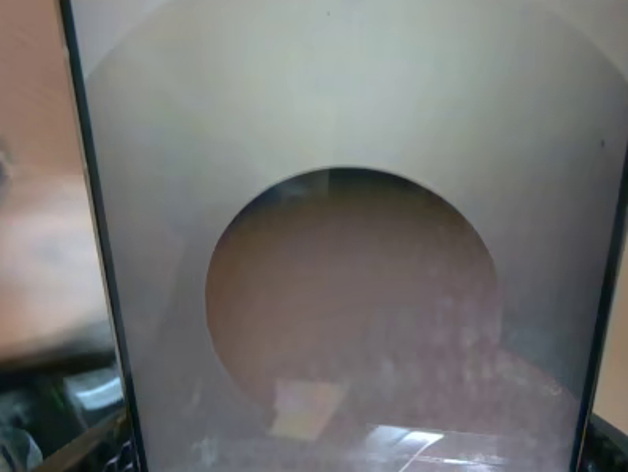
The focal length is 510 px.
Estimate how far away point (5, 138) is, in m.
0.229
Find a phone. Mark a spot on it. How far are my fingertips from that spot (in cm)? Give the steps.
Where the fingertips would meet: pixel (364, 439), depth ≈ 9.5 cm
Phone: pixel (363, 130), depth ≈ 7.0 cm
Ahead = object depth − fingertip depth = 7.0 − 9.5 = -2.5 cm
Right of the fingertips ≈ 0.0 cm
Down from the fingertips ≈ -5.1 cm
Distance = √(ahead² + right² + down²) = √((-2.5)² + 0.0² + (-5.1)²) = 5.7 cm
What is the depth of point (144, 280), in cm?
7.7
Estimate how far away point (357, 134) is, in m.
0.070
